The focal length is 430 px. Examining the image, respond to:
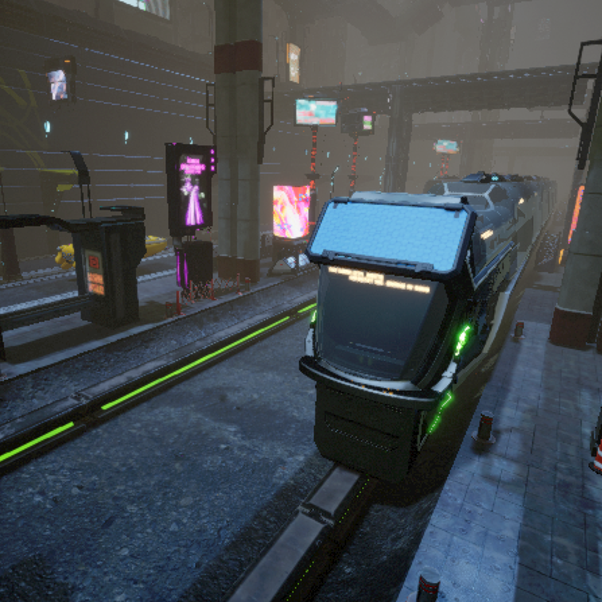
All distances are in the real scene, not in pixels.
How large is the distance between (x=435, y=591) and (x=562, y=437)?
5.59 meters

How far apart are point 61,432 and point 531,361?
42.0 feet

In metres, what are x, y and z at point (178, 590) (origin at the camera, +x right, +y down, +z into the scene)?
(-1.91, 4.47, 6.61)

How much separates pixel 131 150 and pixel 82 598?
28.4 meters

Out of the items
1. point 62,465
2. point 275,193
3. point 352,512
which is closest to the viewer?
point 352,512

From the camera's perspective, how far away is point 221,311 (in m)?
17.1

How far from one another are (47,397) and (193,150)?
10131mm

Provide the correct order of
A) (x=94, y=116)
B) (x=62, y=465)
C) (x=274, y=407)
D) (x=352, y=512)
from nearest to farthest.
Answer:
(x=352, y=512) < (x=62, y=465) < (x=274, y=407) < (x=94, y=116)

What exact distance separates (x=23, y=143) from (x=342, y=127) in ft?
69.0

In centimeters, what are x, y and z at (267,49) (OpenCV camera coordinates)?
(-453, -3306, 5599)

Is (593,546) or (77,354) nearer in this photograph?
(593,546)

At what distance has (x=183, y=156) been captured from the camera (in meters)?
16.0

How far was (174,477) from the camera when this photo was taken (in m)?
9.01

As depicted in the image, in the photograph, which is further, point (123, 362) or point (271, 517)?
point (123, 362)

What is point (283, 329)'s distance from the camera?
17.8m

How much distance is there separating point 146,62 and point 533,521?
3332 centimetres

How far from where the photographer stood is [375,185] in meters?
68.0

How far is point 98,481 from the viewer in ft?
28.7

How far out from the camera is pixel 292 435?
10.7 m

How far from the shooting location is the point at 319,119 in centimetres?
2575

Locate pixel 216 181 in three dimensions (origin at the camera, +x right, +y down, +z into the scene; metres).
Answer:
(-6.59, -9.23, 32.71)

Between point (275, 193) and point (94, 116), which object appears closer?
point (94, 116)

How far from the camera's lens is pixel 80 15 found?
25.2 meters
